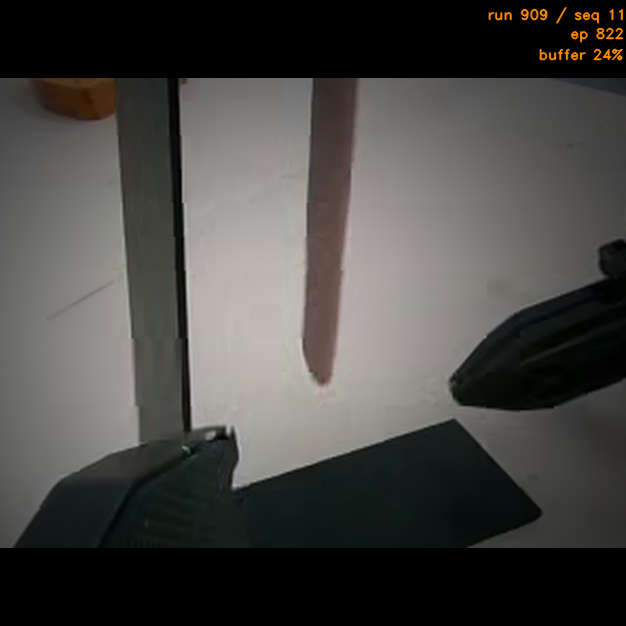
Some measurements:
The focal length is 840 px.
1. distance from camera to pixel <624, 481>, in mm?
around 274 mm
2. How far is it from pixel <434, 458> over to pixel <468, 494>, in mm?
around 21 mm
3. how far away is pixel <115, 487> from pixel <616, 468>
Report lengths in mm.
around 241 mm
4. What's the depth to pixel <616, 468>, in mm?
around 280 mm
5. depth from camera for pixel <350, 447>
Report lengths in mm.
around 297 mm
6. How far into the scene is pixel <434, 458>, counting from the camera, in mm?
around 287 mm
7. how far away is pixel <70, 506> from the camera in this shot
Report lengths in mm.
around 76 mm
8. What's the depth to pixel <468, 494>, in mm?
around 271 mm
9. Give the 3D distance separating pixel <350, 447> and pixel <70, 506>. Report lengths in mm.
around 226 mm
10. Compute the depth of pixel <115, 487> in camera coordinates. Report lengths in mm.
around 77 mm
